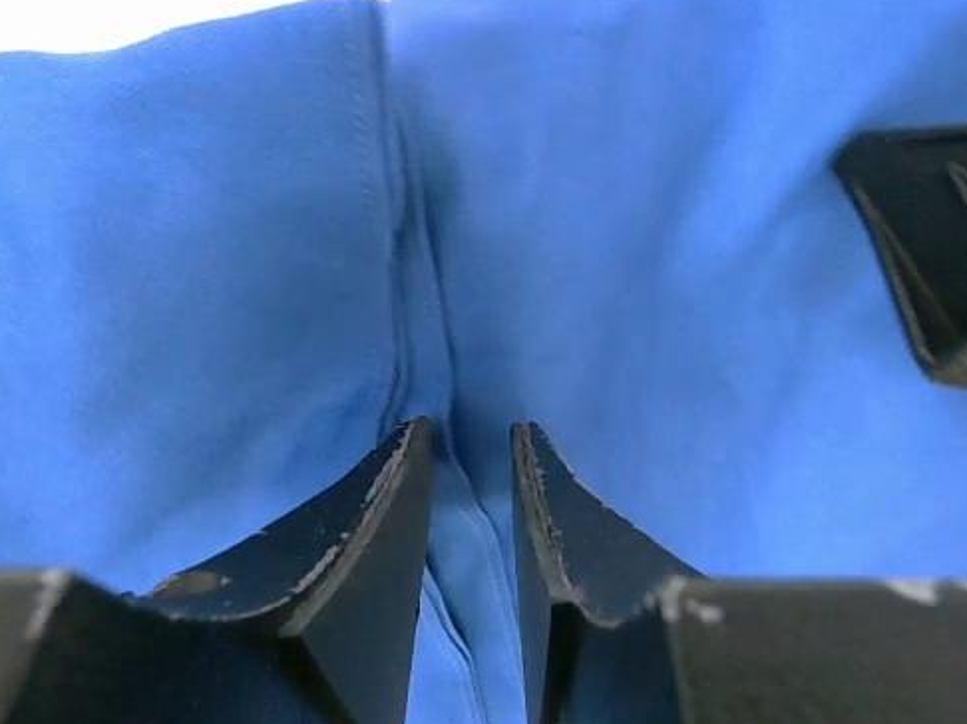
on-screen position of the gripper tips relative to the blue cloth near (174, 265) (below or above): below
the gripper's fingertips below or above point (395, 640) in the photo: above
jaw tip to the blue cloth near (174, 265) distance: 6.1 cm
